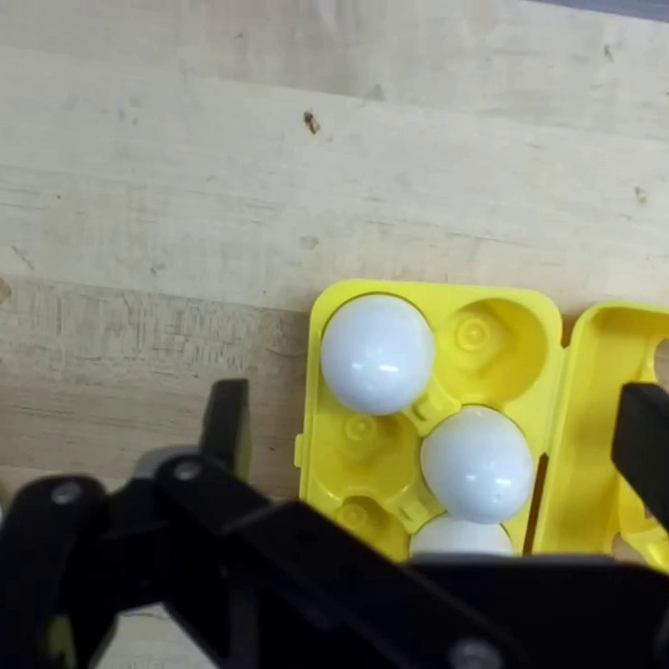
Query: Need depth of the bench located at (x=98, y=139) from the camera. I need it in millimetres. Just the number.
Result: 279
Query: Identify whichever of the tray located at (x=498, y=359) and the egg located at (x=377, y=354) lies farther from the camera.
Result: tray
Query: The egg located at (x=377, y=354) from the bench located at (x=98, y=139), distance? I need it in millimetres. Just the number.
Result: 144
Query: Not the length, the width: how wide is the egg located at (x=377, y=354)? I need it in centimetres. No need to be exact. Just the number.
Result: 4
